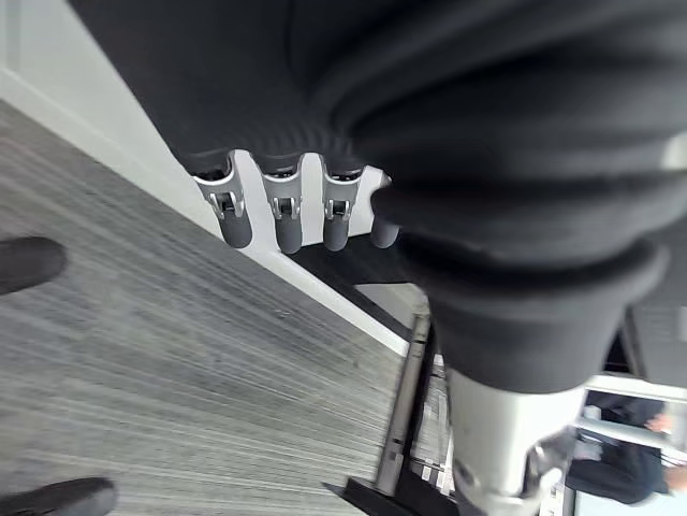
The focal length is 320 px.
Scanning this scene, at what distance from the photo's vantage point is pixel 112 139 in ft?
1.73

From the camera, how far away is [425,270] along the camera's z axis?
0.07m

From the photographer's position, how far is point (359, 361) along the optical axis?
3.301ft

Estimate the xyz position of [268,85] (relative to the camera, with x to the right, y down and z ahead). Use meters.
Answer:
(-0.015, -0.031, 0.056)

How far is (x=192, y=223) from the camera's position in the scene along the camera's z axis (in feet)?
2.19

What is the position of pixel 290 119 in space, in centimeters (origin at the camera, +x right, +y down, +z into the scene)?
(-1.2, -2.8, 6.2)

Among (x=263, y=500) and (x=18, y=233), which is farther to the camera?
(x=263, y=500)

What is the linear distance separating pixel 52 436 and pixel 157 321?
8.74 inches

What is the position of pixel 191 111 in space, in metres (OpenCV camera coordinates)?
(-0.033, -0.032, 0.066)

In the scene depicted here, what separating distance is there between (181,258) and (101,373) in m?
0.24

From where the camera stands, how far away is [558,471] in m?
0.06

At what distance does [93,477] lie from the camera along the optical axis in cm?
53.6

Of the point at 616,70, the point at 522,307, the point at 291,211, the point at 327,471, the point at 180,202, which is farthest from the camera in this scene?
the point at 327,471

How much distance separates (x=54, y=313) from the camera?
0.51 m

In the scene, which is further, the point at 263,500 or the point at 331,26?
the point at 263,500

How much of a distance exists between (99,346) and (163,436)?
20.9 cm

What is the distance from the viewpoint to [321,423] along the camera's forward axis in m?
0.89

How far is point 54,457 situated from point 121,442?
92 millimetres

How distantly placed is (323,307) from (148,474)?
0.51 meters

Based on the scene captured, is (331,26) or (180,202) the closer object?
(331,26)

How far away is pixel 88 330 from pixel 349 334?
0.62m

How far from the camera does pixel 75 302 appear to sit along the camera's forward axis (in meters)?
0.53

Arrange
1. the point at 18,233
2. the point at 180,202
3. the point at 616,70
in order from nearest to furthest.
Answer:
the point at 616,70, the point at 18,233, the point at 180,202
